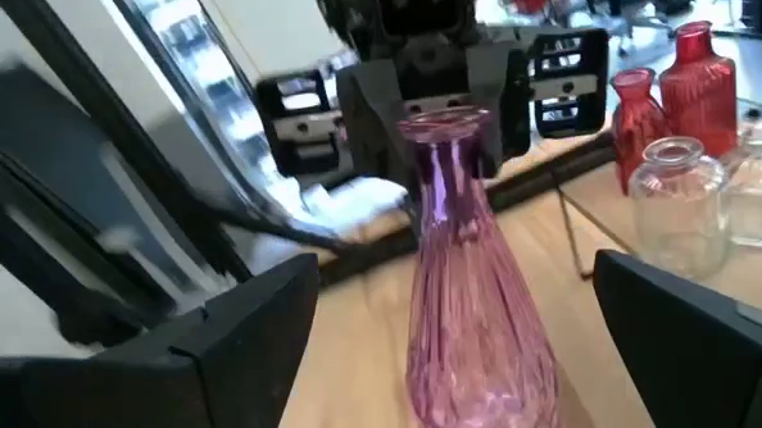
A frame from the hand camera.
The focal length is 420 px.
1. Along the tool's pointing axis, how far past the tip is the carried red vase seen at 699,101? [cm] Roughly is fine. Tell me briefly.
28 centimeters from the fingertips.
2. I need the offset from my fingertips to the purple vase seen at 480,377 along my own left/right, up/down and forward/back axes. [cm] Roughly is fine. Tell me briefly.
1 centimeter to the right, 7 centimeters down and 3 centimeters forward, relative to the hand.
3. Horizontal alignment with the carried red vase seen at 699,101 requires moving which way, left or right? Tell me briefly.
I'd say right.
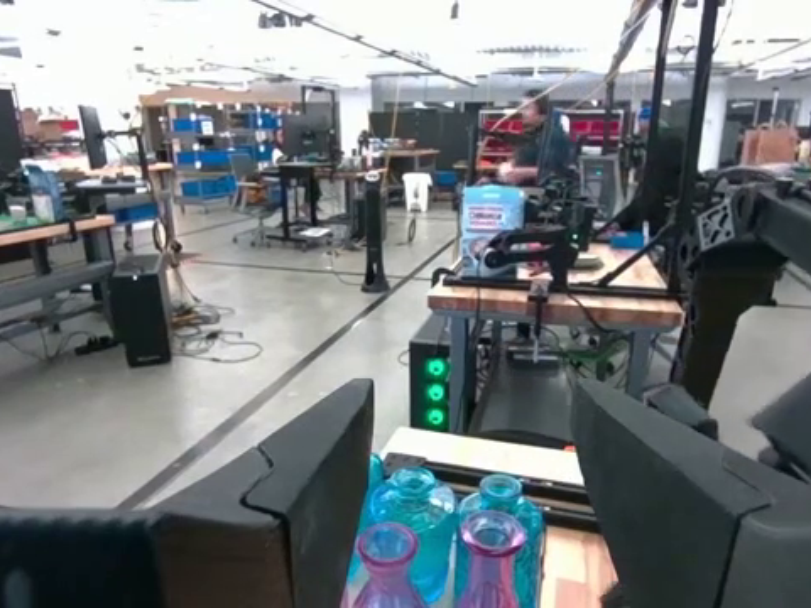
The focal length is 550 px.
4. Along the tool's pointing axis, how far past the tip is the pink vase seen at 492,532? [cm] Roughly is fine. Tell me briefly.
15 centimeters from the fingertips.
5. Horizontal alignment with the pink vase seen at 492,532 requires moving which way, left or right? Tell me briefly.
I'd say right.
